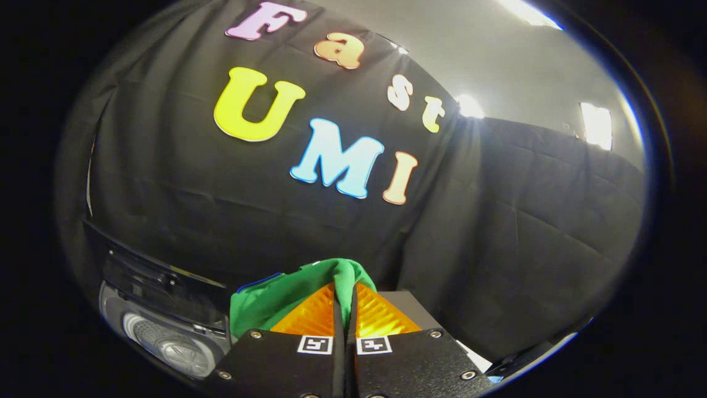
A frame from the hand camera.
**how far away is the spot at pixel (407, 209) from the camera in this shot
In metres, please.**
Maybe 1.125 metres.

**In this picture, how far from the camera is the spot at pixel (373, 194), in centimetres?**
It's about 98.5 centimetres away.

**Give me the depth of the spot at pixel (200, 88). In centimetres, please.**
Roughly 46.8 centimetres.

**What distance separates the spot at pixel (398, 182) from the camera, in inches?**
It's roughly 40.8 inches from the lens.

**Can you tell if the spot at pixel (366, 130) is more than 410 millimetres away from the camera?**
yes

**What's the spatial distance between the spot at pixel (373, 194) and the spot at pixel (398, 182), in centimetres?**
Straight line: 16.0 centimetres.

